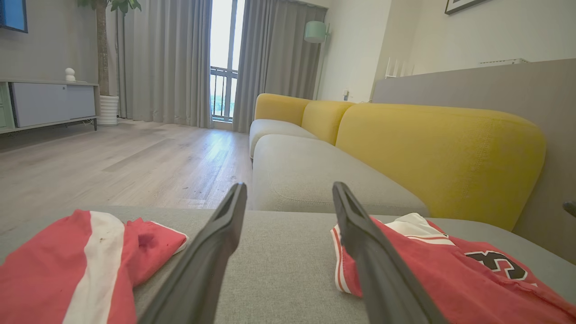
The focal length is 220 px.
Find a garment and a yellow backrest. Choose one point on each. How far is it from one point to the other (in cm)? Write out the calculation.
Garment: at (483, 287), depth ≈ 26.0 cm
Yellow backrest: at (461, 154), depth ≈ 70.0 cm
Offset across the image ≈ 37.8 cm
Depth offset = 70.0 − 26.0 = 44.0 cm
Straight-line distance = √(offset across the image² + depth offset²) = √(37.8² + 44.0²) = 58.0 cm
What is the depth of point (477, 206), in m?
0.69
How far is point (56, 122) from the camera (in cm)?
178.5
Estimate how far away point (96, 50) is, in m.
2.55
